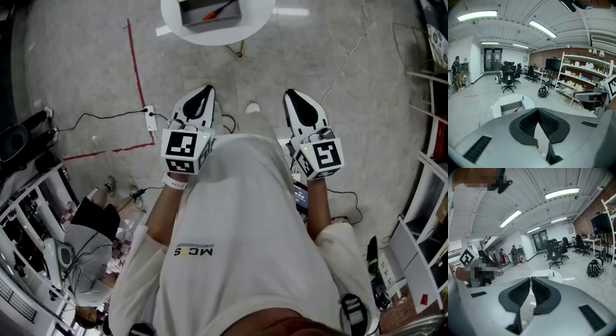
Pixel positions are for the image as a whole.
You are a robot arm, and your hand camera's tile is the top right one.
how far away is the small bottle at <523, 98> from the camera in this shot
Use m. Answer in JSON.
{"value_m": 0.651}
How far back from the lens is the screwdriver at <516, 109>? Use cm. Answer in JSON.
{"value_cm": 52.8}
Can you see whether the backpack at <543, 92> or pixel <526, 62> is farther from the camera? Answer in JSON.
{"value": "pixel <526, 62>"}
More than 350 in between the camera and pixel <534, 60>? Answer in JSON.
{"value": false}
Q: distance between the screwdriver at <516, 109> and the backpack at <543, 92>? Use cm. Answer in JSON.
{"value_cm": 133.2}
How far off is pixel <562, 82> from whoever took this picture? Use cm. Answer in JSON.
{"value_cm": 199.4}
